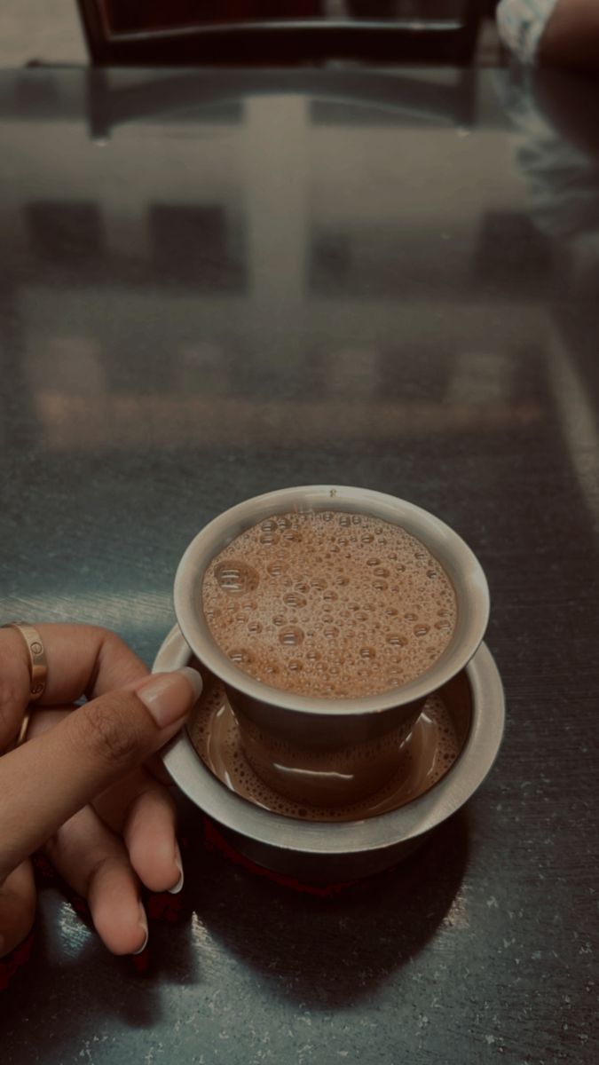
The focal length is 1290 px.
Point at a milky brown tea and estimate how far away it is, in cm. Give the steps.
Position in the image: (328, 603)
Opposite edges: (202, 591), (454, 617)
Span in the image = √((454 − 202)² + (617 − 591)²) = 253 px
Real span ≈ 6.5 cm
Distance = focal length × real span / span in the image = 1290 × 6.5 / 253 = 33.1 cm
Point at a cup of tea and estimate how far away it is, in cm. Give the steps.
Position in the image: (328, 629)
Opposite edges: (319, 805), (334, 485)
Span in the image = √((334 − 319)² + (805 − 485)²) = 320 px
Real span ≈ 8.1 cm
Distance = focal length × real span / span in the image = 1290 × 8.1 / 320 = 32.7 cm
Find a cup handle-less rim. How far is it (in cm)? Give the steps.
Position in the image: (339, 501)
Opposite edges: (175, 585), (488, 600)
Span in the image = √((488 − 175)² + (600 − 585)²) = 313 px
Real span ≈ 8.0 cm
Distance = focal length × real span / span in the image = 1290 × 8.0 / 313 = 33.0 cm
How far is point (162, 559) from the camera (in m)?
0.449
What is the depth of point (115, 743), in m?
0.310
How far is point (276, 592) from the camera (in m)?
0.334
